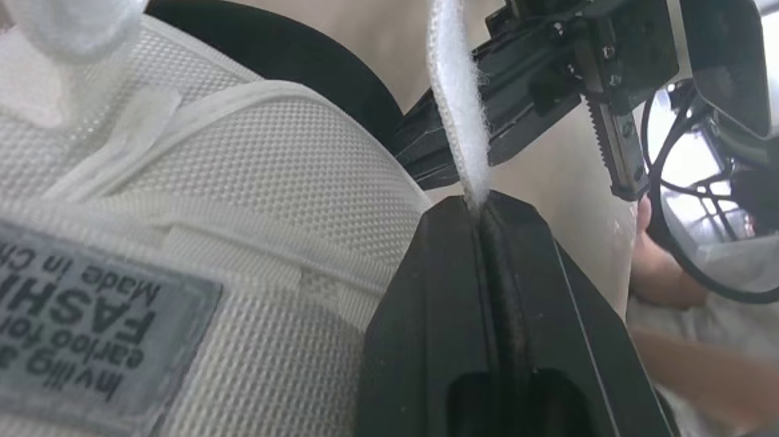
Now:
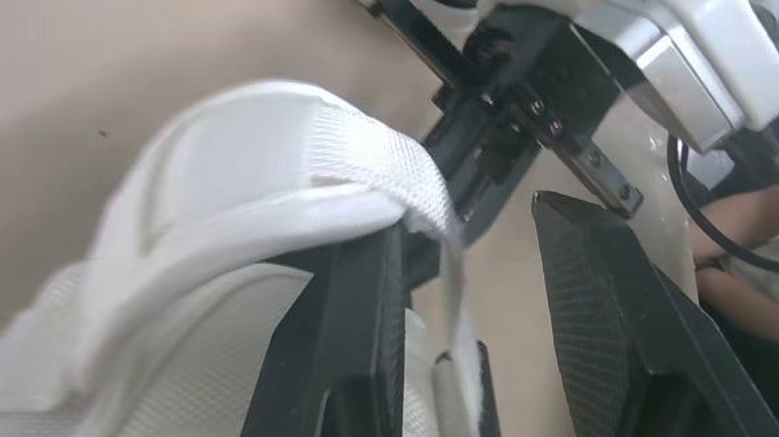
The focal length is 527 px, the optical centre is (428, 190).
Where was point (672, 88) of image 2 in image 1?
[777, 59]
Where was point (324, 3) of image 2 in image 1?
out of view
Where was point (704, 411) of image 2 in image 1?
on the gripper
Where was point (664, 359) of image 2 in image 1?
on the gripper
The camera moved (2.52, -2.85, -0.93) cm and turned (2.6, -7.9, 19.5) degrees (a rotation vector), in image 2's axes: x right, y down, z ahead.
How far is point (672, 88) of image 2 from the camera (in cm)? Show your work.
Same point in image 1: (777, 59)
Lens distortion: small
With the camera's turn undone = (777, 59) rotated by (-2.6, 7.9, -19.5) degrees = (816, -59)
Shift in y = -59 - 88 = -147 px
Pixels from centre = -59 - 190 = -249 px
Depth = (focal length * move down - pixels from centre * move ahead) / shift = (527 * (-2.85) - (-249) * (-0.93)) / (-147) = (-1501.95 - 231.57) / (-147) = -1733.52 / (-147) = 11.8 cm
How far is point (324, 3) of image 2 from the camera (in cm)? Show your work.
Same point in image 1: out of view, so can't triangulate
Depth: about 29.3 cm
